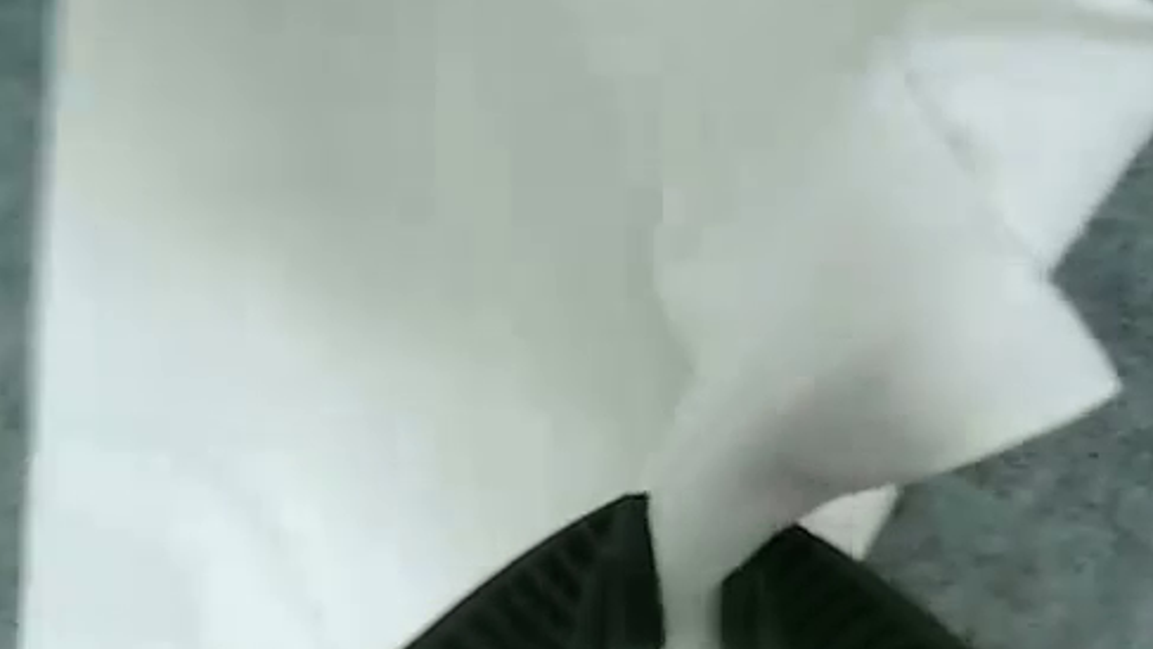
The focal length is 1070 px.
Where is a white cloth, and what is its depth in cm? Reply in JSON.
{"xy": [545, 143], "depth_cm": 15.3}
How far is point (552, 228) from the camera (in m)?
0.156
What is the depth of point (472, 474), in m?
0.169
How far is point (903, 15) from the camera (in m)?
0.138
